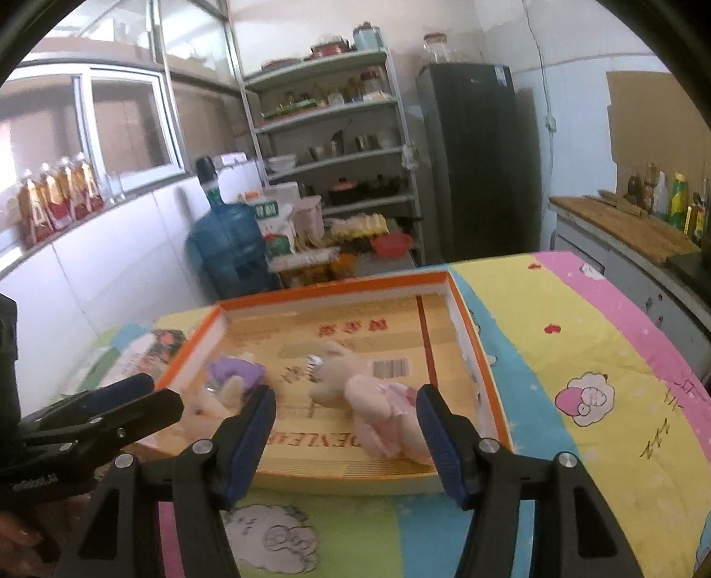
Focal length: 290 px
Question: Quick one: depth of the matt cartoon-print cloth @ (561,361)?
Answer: The matt cartoon-print cloth @ (561,361) sits about 20.0cm away.

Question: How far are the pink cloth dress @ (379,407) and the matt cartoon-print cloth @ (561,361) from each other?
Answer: roughly 17.9cm

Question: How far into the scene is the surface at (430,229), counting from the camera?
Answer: I'd estimate 218.3cm.

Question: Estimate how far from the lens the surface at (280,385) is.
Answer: It's about 24.4cm away.

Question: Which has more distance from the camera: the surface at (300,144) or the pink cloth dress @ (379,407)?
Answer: The surface at (300,144) is the farther one.

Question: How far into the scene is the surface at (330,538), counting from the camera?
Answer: I'd say 12.2cm.

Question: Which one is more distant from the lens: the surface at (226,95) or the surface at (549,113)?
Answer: The surface at (226,95) is the more distant one.

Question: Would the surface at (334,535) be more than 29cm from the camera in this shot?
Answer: No

